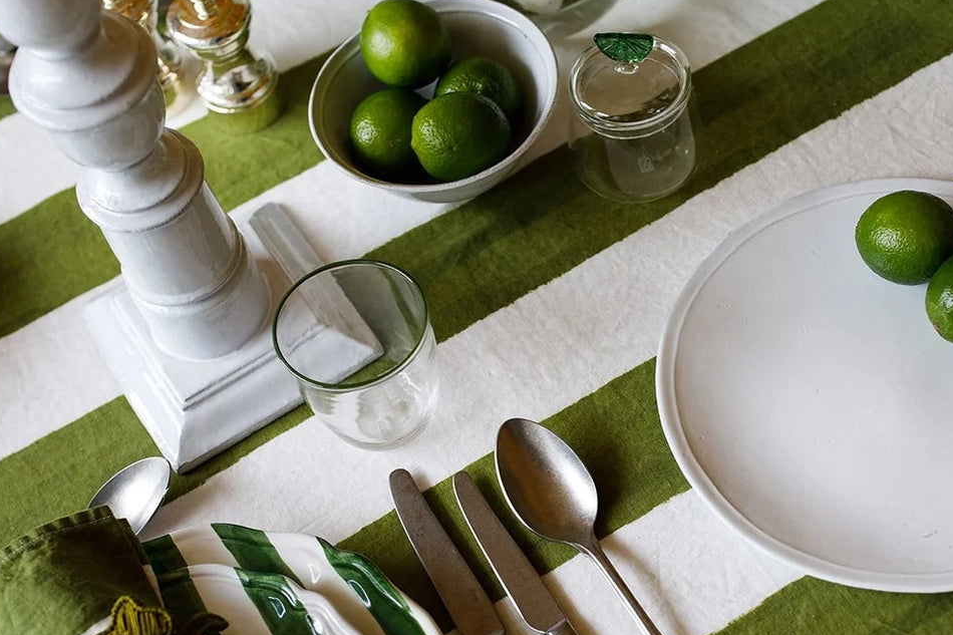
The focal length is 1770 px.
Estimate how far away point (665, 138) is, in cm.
95.3
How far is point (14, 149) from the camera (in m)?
1.090
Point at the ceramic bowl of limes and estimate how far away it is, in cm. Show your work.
Position in the image: (461, 54)
Opposite edges: (317, 141), (556, 64)
Apparent span = sqrt((556 - 317)^2 + (141 - 64)^2) = 251 px
Actual span ≈ 13.8 cm
Distance = focal length * actual span / apparent span = 1770 * 13.8 / 251 = 97.3 cm
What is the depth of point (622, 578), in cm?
86.2
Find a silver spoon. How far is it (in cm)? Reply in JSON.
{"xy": [572, 524], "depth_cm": 87.3}
